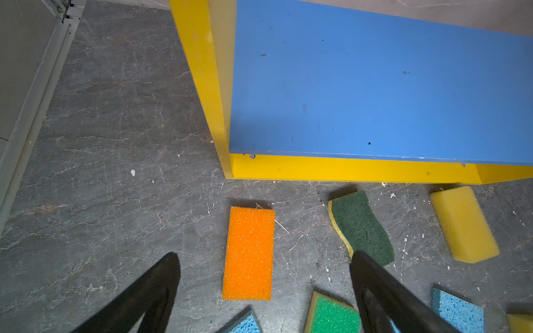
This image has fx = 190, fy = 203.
The Euclidean distance from the gripper fingertips to the yellow sponge at (x=470, y=241) is 0.415 metres.
Lining up the fingers on the small blue sponge at (x=459, y=312) means moving them 0.302 metres to the right and 0.244 metres down.
The left-right offset of the orange sponge at (x=247, y=283) with respect to the end effector is 0.026 metres to the left.
For the fingers to point right at the orange sponge at (x=247, y=283), the wrist-cam view says move down.
Moving straight along its axis, the tool tip reaches the level of the small blue sponge at (x=459, y=312) after 0.096 metres.
